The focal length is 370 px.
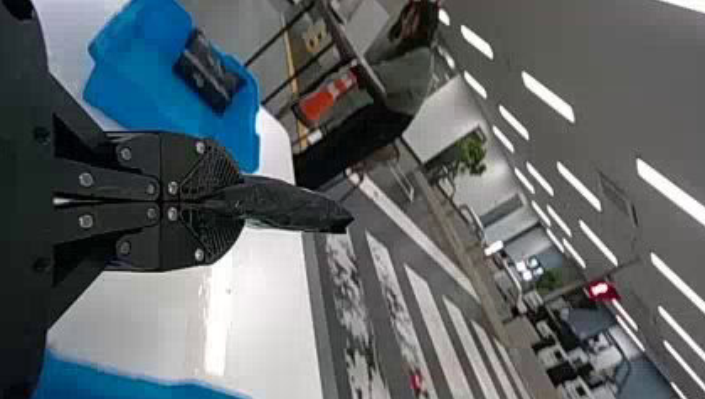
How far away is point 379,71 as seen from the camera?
2.166m

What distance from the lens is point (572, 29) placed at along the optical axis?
3472 mm

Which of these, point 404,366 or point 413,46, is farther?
point 404,366

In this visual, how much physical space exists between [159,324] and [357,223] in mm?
3135

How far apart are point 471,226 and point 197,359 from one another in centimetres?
757.2

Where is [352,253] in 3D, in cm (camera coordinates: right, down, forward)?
(0.1, 43.3, 293.9)

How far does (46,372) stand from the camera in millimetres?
202

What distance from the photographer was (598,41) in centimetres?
326.9

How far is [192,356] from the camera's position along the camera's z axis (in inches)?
14.04

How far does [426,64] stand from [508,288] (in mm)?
6245

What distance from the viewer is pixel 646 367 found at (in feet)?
20.669

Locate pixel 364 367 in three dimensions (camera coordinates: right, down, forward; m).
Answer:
(0.068, 0.962, 2.079)

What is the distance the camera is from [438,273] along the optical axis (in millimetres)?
5006

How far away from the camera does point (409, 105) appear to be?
2.200 m

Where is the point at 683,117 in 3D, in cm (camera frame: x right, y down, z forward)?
(266.8, -66.4, 287.1)

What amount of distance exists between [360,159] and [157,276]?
2092mm

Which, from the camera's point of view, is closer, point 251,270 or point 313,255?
point 251,270

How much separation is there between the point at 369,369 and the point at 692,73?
3.051m

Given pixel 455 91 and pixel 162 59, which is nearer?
pixel 162 59

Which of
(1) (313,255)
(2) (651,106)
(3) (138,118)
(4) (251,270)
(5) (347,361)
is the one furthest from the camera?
(2) (651,106)

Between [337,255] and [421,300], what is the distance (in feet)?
4.737

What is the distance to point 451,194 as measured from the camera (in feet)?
24.753

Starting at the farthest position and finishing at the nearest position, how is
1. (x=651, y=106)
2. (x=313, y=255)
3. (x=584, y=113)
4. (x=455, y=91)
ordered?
(x=455, y=91)
(x=584, y=113)
(x=651, y=106)
(x=313, y=255)
